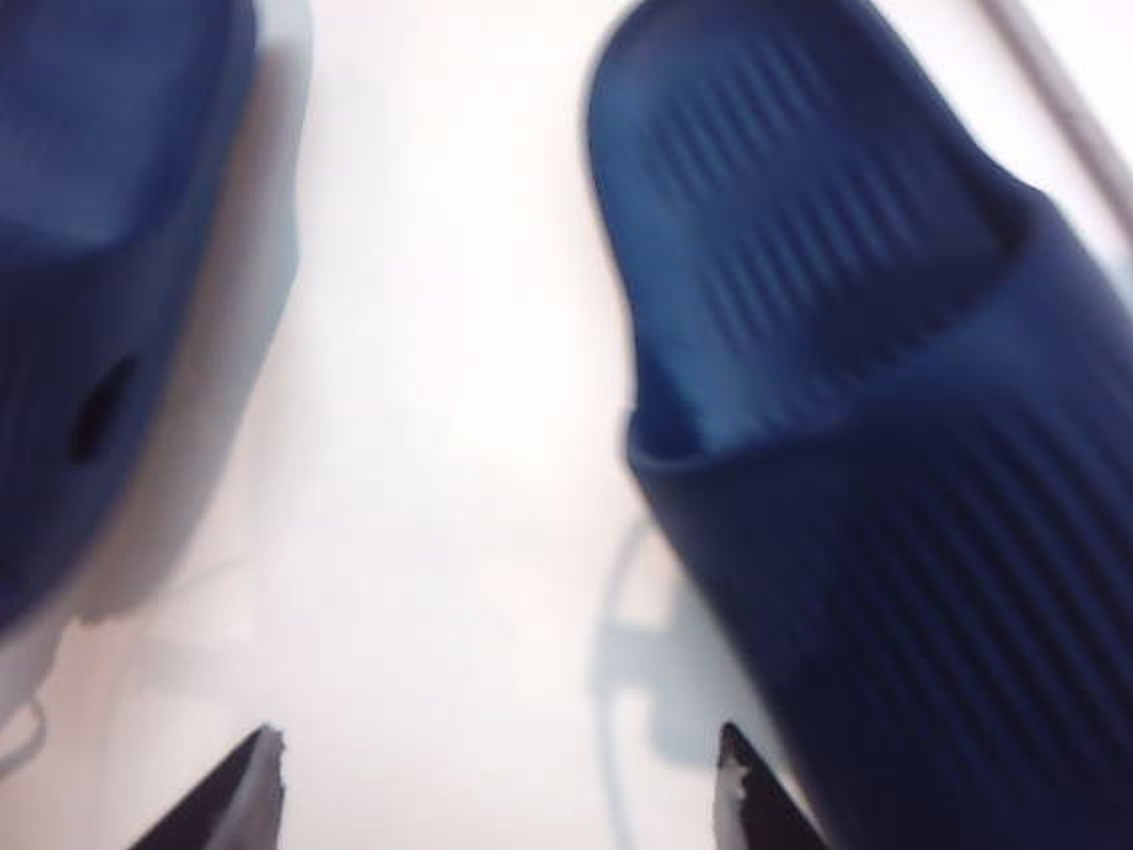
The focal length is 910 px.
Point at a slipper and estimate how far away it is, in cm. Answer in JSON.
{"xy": [921, 464], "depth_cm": 15.1}
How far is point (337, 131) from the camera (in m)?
0.364
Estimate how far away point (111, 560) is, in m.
0.395
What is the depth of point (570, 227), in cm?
29.8
